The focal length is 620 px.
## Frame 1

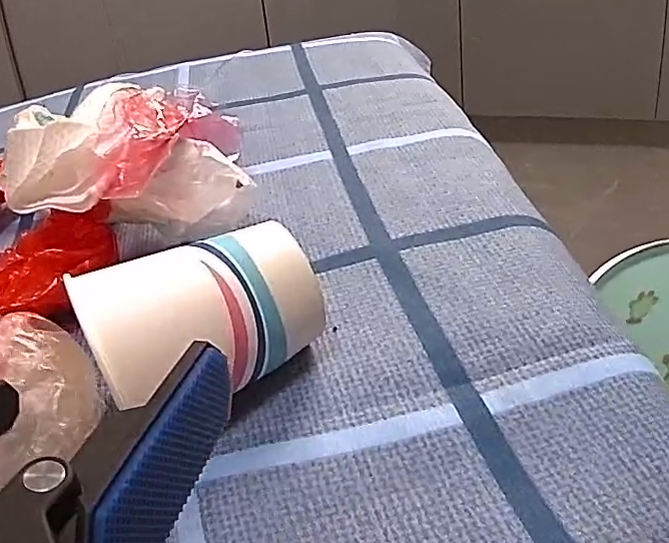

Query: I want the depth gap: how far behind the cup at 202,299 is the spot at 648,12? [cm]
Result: 81.8 centimeters
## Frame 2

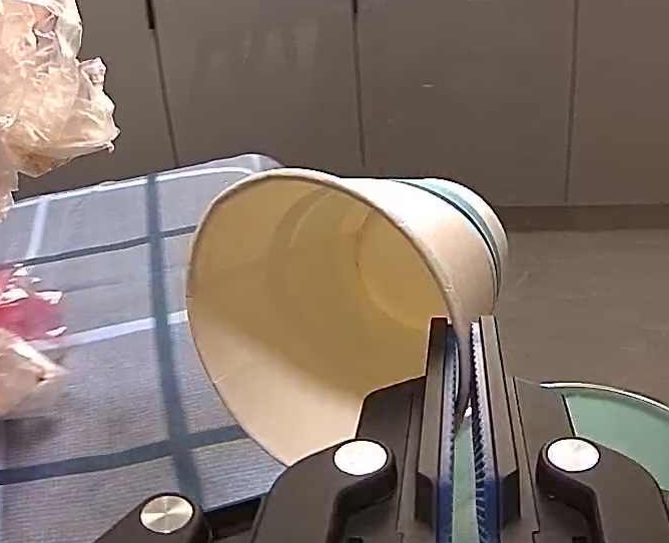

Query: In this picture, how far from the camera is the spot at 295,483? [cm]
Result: 7.8 centimeters
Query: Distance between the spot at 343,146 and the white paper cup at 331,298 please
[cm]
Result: 112.4 centimeters
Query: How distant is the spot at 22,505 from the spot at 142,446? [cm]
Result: 7.1 centimeters
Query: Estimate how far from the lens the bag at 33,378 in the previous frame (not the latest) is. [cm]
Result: 18.7 centimeters
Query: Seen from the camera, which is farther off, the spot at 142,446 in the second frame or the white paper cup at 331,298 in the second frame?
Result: the spot at 142,446 in the second frame
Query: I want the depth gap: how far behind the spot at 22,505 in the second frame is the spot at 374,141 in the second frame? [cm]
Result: 98.2 centimeters
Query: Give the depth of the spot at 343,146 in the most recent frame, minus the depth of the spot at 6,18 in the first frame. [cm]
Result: -19.0 centimeters
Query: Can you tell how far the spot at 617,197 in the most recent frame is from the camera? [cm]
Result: 121.6 centimeters
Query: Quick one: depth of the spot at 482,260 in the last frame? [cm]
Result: 13.7 centimeters
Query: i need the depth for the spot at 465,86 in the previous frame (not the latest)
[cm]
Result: 124.8 centimeters
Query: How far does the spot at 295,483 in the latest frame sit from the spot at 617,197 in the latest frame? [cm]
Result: 130.1 centimeters
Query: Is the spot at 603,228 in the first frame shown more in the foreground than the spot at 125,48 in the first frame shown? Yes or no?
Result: yes
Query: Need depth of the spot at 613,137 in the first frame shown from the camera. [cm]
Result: 123.0 centimeters
